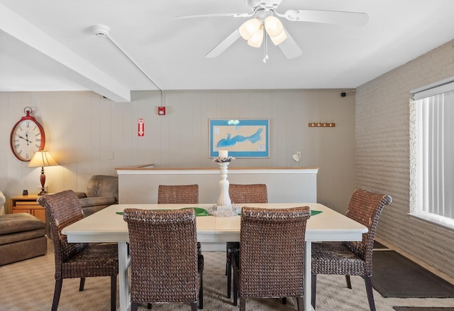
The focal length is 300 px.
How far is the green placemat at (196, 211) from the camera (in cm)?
253.7
